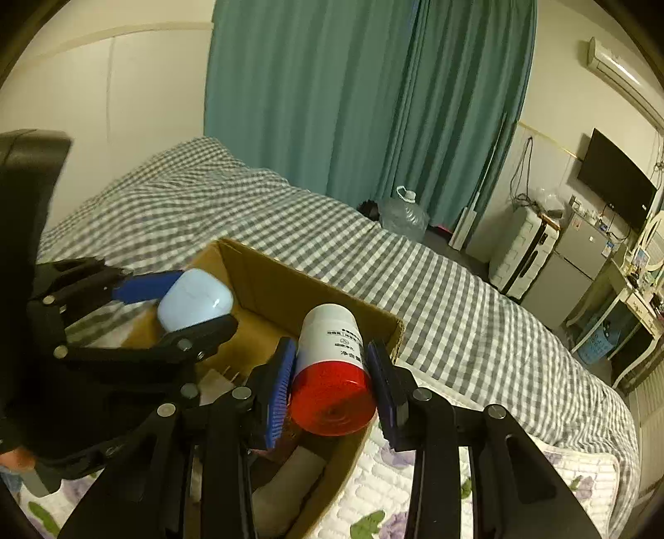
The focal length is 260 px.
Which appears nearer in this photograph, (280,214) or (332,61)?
(280,214)

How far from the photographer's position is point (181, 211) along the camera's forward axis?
37.1 cm

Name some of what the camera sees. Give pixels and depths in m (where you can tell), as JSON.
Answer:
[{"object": "red cap", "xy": [329, 373], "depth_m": 0.087}, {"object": "floral quilt", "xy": [394, 498]}]

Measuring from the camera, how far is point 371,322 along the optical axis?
199 millimetres

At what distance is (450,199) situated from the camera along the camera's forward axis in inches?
74.20

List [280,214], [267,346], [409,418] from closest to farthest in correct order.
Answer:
1. [409,418]
2. [267,346]
3. [280,214]

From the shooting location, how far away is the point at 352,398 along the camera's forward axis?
86 millimetres

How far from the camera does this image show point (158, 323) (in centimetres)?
17.6

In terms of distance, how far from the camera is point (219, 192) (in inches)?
18.33

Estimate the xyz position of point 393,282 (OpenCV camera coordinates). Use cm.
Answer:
(8.8, 0.6, 35.8)

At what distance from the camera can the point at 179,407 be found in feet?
0.207

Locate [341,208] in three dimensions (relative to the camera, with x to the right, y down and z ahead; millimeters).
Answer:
(20, -138, 492)

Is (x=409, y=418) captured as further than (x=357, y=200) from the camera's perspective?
No

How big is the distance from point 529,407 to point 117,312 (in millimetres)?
537

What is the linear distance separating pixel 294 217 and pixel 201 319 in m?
0.334

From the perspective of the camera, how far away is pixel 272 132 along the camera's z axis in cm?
102.4

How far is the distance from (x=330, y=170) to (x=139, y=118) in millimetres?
1166

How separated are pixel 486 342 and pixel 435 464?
314 mm
